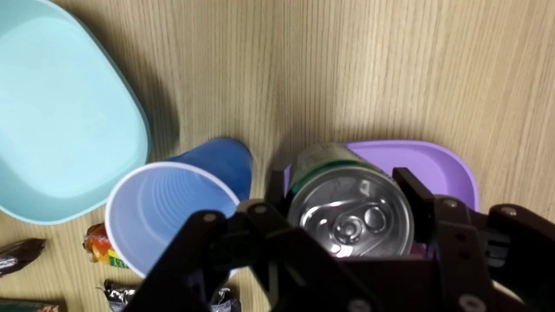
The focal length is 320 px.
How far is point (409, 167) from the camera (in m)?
0.297
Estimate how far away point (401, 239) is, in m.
0.141
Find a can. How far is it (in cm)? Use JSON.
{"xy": [351, 212], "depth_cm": 14.4}
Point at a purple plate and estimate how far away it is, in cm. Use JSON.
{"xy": [421, 162], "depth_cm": 29.2}
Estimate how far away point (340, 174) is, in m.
0.145
